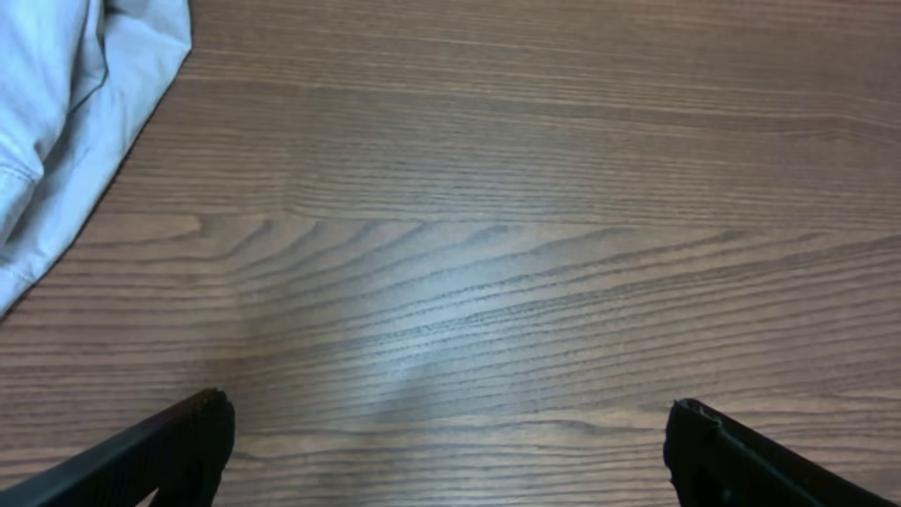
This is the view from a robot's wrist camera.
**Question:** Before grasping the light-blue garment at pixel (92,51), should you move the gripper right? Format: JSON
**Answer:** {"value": false}

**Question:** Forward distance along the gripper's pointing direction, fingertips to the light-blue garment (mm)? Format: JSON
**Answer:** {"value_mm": 200}

